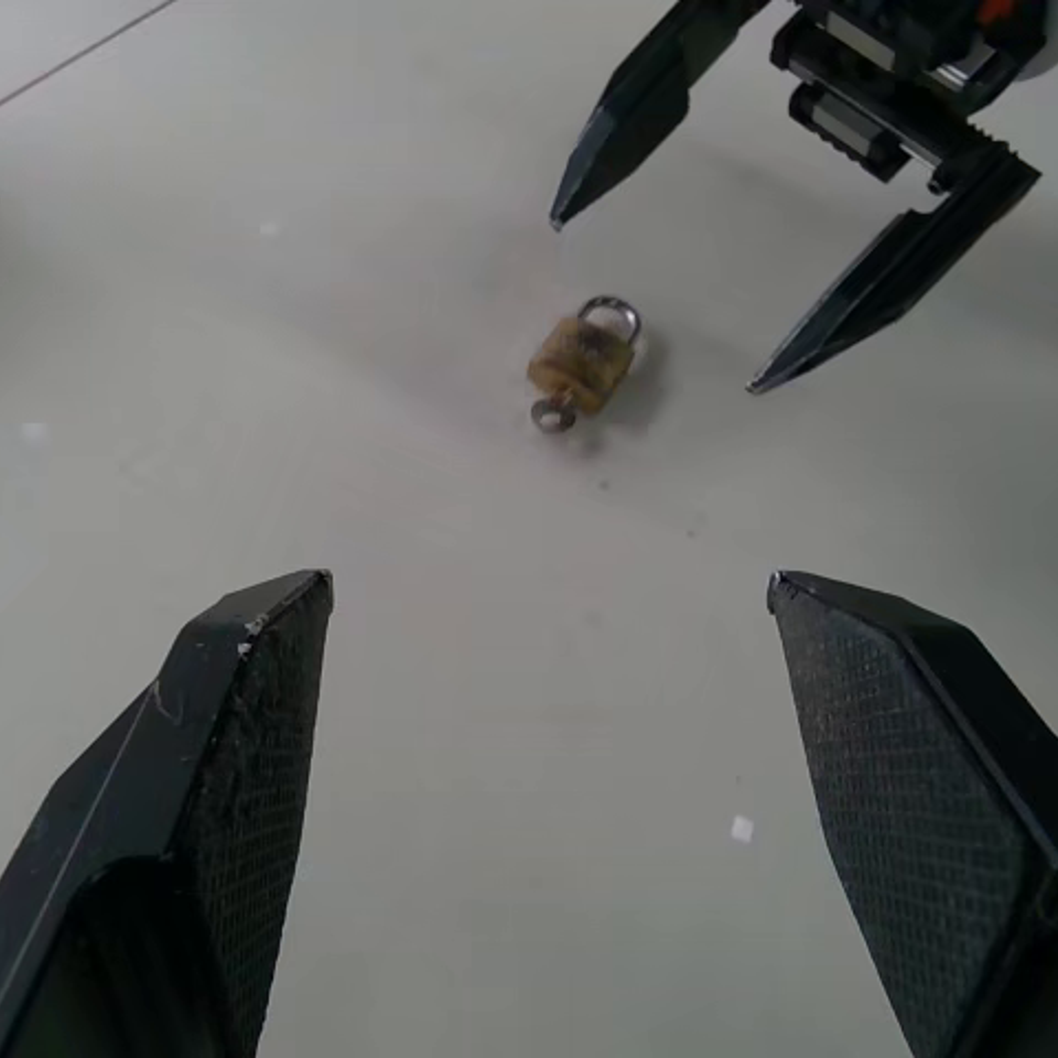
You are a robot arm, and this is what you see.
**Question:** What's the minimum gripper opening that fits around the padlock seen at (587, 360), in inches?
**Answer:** about 0.9 in

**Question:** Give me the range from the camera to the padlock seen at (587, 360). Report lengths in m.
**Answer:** about 0.237 m

